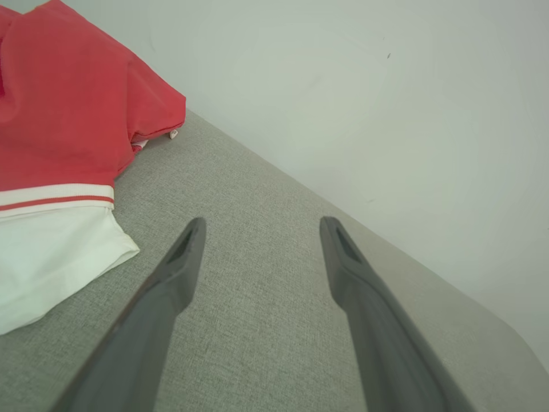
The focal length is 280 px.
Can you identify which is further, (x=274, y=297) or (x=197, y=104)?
(x=197, y=104)

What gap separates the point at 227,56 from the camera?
55.1 centimetres

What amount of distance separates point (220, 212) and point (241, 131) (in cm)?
37.7

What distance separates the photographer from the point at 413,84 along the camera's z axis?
0.55 m

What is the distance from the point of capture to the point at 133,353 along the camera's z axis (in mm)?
58

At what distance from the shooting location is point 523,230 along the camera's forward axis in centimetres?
67.4

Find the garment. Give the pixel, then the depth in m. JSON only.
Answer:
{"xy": [7, 114], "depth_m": 0.160}

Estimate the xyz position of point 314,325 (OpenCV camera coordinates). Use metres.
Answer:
(0.036, 0.109, 0.245)

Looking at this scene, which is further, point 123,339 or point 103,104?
point 103,104

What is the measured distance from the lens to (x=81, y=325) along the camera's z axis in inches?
5.93

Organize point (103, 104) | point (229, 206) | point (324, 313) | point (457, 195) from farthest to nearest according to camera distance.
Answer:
point (457, 195) > point (229, 206) > point (324, 313) > point (103, 104)

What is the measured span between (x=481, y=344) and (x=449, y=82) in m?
0.47

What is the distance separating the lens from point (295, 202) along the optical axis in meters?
0.40

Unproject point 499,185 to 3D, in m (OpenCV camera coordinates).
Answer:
(0.506, -0.046, 0.628)

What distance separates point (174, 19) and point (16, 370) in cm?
60.3

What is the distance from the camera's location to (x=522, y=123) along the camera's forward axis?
0.56m

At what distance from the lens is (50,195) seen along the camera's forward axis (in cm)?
17.4

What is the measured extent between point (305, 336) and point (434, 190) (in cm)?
55.8
